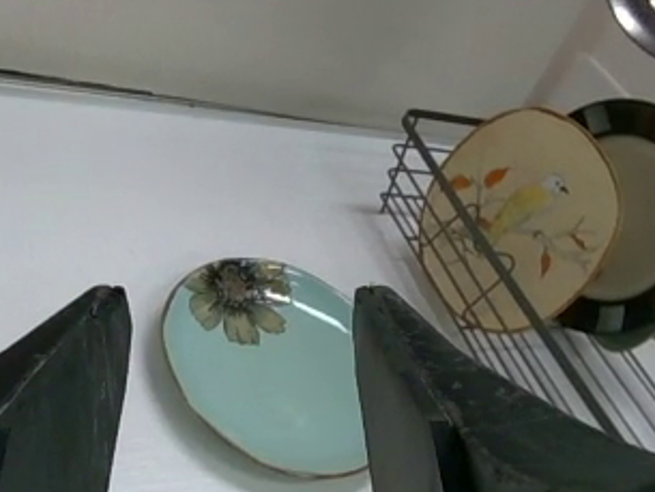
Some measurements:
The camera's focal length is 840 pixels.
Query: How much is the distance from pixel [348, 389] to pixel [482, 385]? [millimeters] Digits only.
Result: 555
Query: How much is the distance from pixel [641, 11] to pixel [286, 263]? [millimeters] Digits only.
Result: 344
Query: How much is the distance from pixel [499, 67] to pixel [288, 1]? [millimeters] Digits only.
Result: 322
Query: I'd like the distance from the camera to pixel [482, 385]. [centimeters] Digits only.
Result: 9.8
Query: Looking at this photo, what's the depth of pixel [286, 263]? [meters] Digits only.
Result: 0.730
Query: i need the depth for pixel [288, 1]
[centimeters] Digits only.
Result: 82.7
